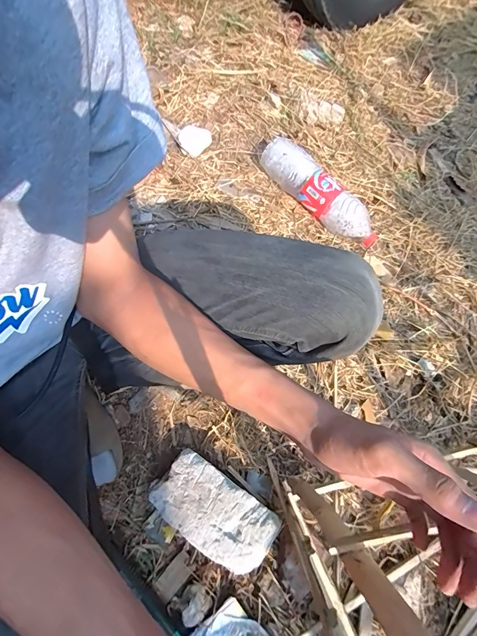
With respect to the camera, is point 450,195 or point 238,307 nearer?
point 238,307

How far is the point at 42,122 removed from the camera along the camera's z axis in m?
0.179

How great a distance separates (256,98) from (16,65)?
33.25 inches

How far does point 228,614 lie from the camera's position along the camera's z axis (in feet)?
1.597

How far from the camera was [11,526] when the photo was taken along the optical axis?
24.6 centimetres

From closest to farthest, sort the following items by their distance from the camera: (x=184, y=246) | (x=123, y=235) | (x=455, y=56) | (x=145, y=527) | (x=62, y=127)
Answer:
1. (x=62, y=127)
2. (x=123, y=235)
3. (x=184, y=246)
4. (x=145, y=527)
5. (x=455, y=56)

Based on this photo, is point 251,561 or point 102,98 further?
point 251,561

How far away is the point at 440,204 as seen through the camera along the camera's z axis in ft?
2.492

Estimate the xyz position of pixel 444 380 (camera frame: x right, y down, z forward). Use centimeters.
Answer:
(40.4, 12.2, 62.4)

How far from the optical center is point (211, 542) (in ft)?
1.556

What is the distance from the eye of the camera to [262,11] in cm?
102.6

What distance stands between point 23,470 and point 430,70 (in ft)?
4.538

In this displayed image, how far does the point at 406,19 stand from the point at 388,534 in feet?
4.922

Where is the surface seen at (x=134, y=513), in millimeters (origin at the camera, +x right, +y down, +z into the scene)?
(-178, 334, 544)

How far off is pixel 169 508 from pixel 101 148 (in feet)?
1.639

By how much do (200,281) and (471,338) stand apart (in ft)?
1.953

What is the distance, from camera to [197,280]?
34.5 centimetres

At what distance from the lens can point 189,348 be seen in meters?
0.301

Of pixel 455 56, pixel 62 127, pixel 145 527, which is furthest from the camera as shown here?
pixel 455 56

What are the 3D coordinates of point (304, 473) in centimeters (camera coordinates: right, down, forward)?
(11.7, 27.3, 56.0)

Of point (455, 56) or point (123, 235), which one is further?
point (455, 56)

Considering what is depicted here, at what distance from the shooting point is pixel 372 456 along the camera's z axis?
213 mm

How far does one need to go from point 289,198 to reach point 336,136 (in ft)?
0.920
